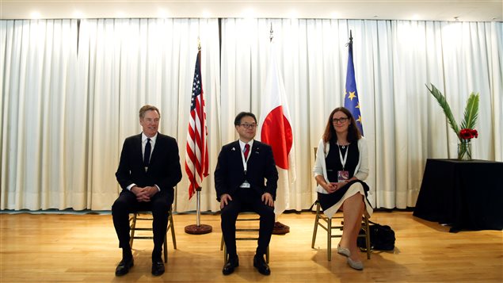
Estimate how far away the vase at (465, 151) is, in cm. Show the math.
Edges: (465, 140), (465, 159)
True size ≈ 27.0 cm
Size in pixels = 159 - 140 = 19 px
Focal length ≈ 290 px
Depth = focal length * true size / size in pixels = 290 * 27.0 / 19 = 412.1 cm
